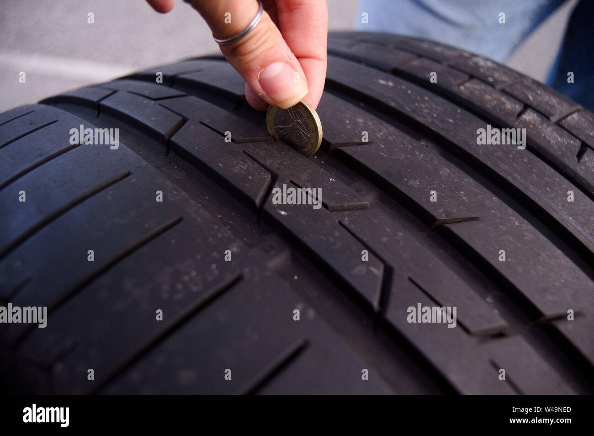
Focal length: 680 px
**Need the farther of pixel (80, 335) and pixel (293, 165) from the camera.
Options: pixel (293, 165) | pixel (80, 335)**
pixel (293, 165)

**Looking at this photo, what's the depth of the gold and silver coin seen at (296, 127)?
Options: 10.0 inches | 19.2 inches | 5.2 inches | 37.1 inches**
10.0 inches

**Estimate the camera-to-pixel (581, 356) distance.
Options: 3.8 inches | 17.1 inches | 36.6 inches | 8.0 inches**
8.0 inches

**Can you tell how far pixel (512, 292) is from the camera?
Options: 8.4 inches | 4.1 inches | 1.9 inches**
8.4 inches

